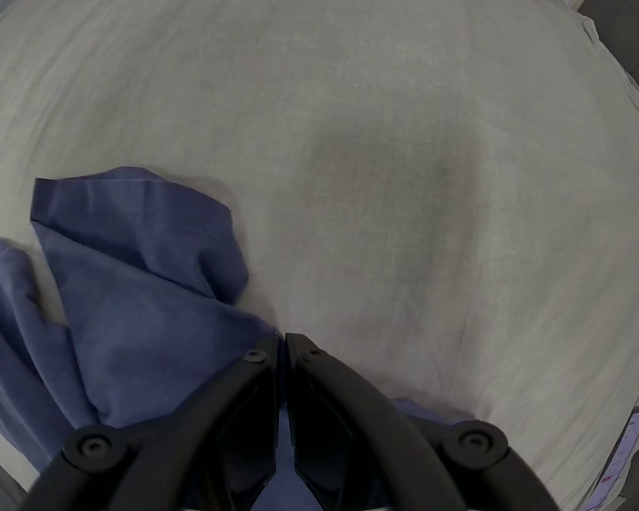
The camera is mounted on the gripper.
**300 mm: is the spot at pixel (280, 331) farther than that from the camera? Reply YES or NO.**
NO.

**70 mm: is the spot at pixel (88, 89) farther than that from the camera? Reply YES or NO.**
YES.

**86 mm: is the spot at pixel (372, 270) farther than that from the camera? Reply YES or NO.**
YES.

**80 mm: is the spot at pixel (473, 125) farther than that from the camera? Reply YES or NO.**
YES.

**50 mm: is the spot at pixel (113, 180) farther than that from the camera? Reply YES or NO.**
YES.

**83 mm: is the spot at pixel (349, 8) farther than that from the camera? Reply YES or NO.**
YES.

